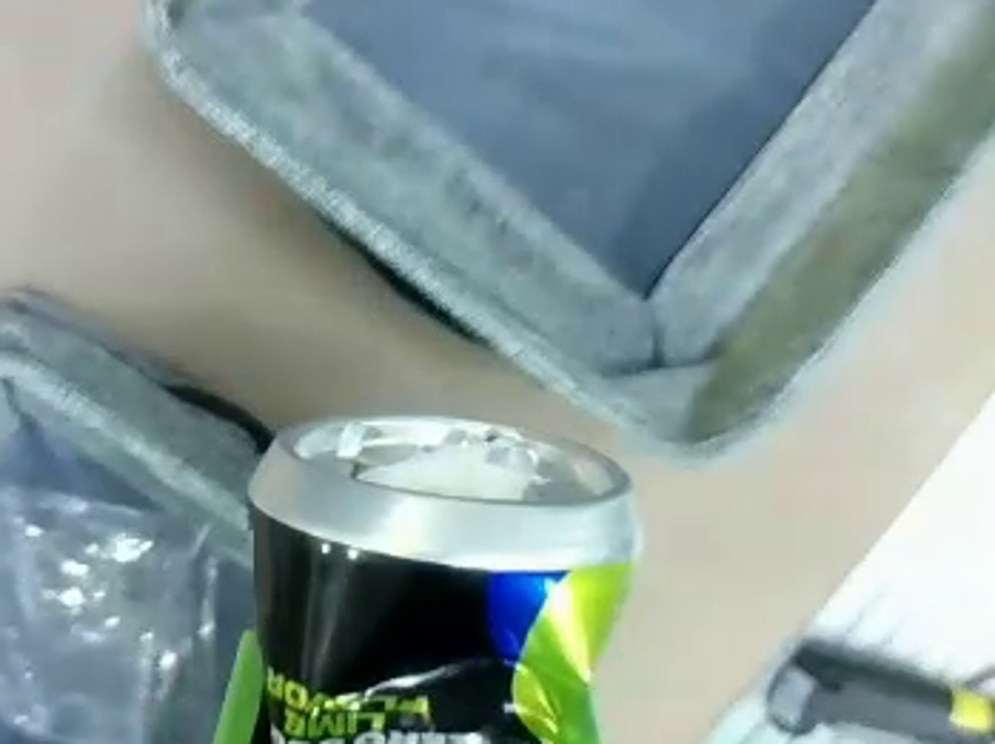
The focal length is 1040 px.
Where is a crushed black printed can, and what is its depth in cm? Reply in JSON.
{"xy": [443, 557], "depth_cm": 11.3}
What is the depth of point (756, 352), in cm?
33.7
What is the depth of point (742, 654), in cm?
41.1
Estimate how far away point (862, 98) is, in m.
0.335
